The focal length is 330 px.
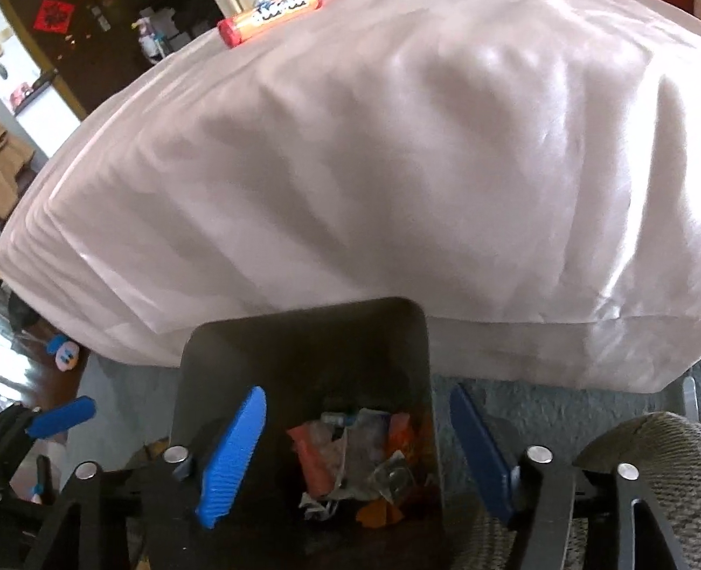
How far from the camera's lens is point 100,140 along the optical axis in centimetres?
21.2

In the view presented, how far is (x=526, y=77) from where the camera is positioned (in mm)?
91

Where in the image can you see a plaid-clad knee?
[679,490]

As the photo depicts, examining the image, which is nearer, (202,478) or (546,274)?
(202,478)

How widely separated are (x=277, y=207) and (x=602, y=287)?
19.2cm

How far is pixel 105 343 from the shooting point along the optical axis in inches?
15.07

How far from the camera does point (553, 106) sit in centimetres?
9.5

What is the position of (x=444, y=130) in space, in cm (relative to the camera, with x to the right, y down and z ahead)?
(3.6, -6.1, 11.6)

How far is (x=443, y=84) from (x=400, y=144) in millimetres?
32

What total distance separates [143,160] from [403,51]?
5.64 inches

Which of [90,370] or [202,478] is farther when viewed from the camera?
[90,370]

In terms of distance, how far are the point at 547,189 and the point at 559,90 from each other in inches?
1.82

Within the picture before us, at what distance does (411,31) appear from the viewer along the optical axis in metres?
0.11

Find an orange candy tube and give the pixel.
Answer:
(271,13)

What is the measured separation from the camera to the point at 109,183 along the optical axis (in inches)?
6.45

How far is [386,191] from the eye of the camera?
14.6 centimetres

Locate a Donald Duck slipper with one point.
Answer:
[64,354]

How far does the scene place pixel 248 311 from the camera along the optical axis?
262mm

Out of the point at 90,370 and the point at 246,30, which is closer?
the point at 246,30

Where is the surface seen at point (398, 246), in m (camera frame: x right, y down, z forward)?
(0.026, -0.021, 0.175)
